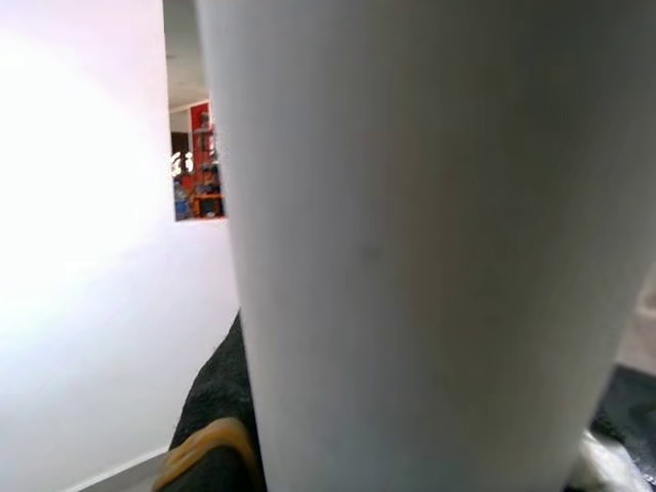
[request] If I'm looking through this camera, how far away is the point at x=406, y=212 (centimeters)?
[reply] 4.7
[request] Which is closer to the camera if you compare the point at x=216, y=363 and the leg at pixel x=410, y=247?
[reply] leg at pixel x=410, y=247
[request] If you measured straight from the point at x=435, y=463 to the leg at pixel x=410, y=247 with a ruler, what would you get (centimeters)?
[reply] 3.2
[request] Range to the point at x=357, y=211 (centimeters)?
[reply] 4.8
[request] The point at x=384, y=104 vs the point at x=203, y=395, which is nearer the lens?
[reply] point at x=384, y=104
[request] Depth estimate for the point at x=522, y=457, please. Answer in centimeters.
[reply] 6.0
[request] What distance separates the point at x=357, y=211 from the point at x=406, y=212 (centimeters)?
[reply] 0.6
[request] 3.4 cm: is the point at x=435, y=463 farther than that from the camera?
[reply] Yes.
